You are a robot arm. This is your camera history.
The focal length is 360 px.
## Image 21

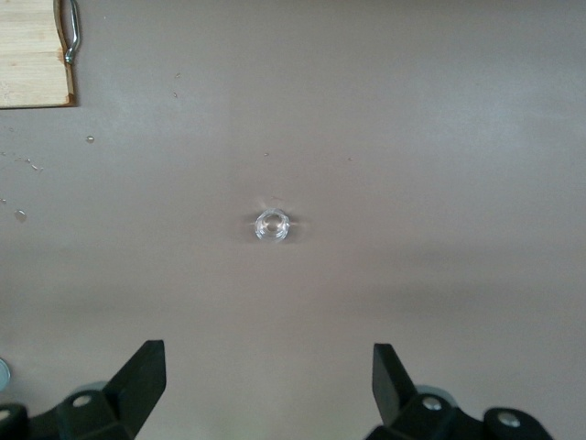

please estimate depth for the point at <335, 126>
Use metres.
Around 0.557 m
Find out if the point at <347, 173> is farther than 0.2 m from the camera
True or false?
True
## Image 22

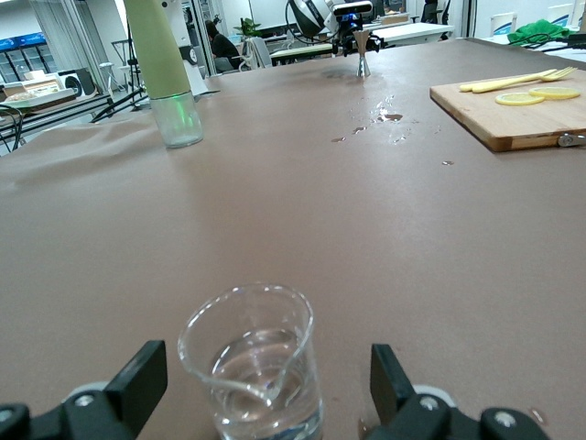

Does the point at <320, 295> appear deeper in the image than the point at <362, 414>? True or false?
True
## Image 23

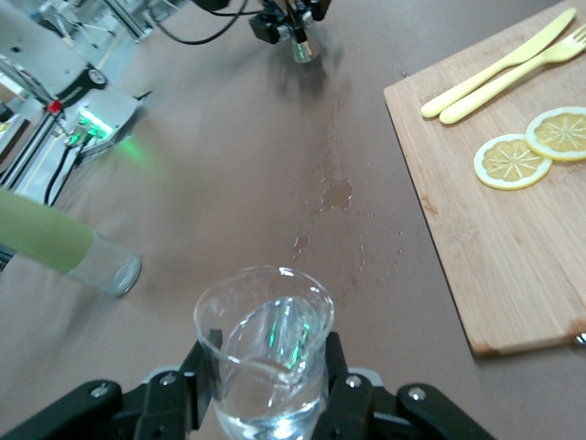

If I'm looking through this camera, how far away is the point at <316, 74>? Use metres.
Around 0.582 m
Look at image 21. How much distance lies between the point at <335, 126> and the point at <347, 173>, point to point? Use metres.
Around 0.076 m
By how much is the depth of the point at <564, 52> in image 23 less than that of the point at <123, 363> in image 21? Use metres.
0.291 m
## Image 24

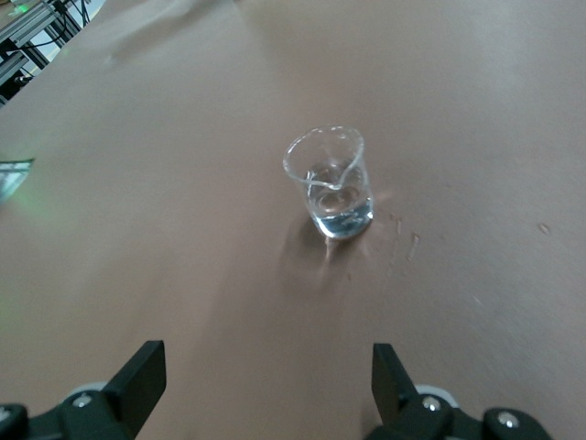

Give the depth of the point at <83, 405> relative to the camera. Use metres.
Around 0.103 m
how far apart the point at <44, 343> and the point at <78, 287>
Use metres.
Around 0.048 m
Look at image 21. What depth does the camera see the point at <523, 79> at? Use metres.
Around 0.548 m
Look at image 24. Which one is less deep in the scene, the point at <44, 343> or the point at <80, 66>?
The point at <44, 343>
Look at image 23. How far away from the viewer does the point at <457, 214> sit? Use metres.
Around 0.304 m
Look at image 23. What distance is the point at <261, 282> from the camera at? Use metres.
Around 0.264 m
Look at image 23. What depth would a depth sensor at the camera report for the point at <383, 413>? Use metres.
Around 0.106 m
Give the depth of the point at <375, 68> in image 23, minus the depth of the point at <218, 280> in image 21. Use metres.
-0.090 m
